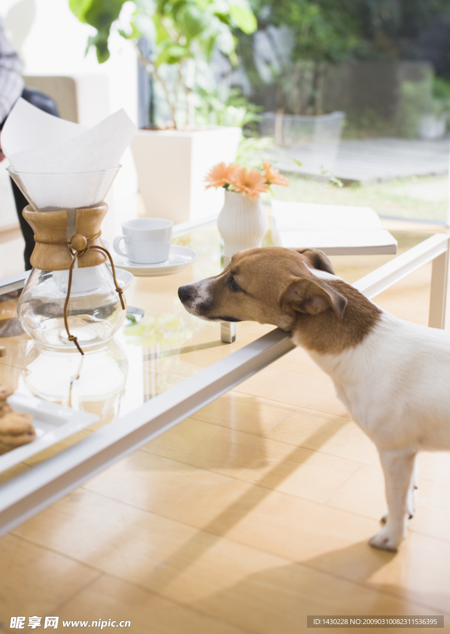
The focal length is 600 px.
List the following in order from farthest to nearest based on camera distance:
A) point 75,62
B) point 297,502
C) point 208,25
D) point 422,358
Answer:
point 75,62 > point 208,25 > point 297,502 > point 422,358

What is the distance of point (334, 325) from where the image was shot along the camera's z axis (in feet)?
2.92

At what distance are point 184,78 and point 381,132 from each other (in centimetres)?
125

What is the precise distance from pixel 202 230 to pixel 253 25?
6.79 feet

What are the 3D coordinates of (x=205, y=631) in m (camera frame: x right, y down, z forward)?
(-0.03, 0.45, 0.85)

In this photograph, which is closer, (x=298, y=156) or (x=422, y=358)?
(x=422, y=358)

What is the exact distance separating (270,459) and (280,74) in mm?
3033

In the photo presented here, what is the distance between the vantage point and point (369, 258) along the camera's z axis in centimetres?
138

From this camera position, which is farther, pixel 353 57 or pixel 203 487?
pixel 353 57

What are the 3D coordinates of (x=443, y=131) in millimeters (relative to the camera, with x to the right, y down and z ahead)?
(1203, -1021, 3281)

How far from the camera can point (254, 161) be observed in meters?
3.90

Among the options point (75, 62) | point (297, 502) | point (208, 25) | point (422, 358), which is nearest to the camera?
point (422, 358)

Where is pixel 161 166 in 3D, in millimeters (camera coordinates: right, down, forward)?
(-328, -780, 3096)

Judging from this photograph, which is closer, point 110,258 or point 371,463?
point 110,258

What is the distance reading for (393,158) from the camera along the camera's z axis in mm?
3516

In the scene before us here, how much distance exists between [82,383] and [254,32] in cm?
337

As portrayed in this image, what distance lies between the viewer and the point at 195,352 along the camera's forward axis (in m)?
1.00

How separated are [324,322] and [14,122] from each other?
0.64 m

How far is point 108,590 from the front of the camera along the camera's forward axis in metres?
0.92

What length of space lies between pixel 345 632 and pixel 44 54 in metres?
3.47

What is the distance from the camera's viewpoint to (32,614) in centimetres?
87

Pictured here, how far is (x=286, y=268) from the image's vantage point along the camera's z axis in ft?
3.00

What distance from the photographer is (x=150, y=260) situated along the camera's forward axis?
1.36 metres
